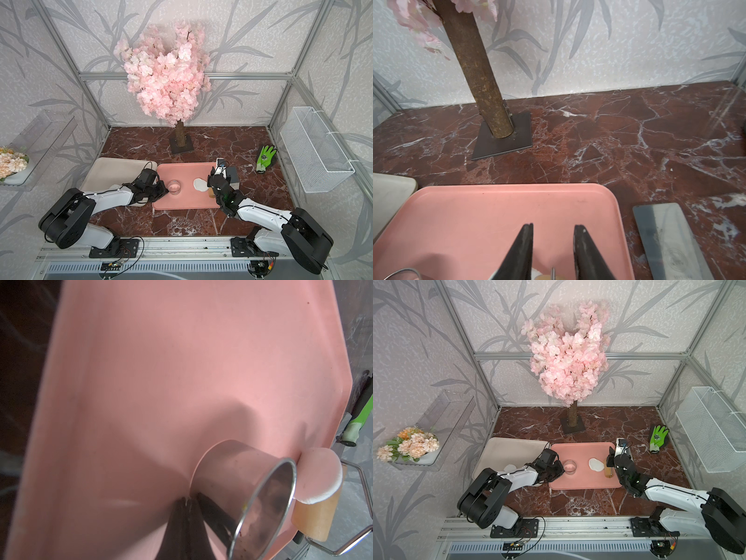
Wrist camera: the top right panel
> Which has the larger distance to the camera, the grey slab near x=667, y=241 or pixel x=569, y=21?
I'd go with pixel x=569, y=21.
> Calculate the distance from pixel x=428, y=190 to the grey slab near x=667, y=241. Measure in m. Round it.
It comes to 0.41 meters.
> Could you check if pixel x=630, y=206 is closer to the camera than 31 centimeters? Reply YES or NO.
YES.
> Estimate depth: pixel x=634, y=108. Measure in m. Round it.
It's about 0.41 meters away.
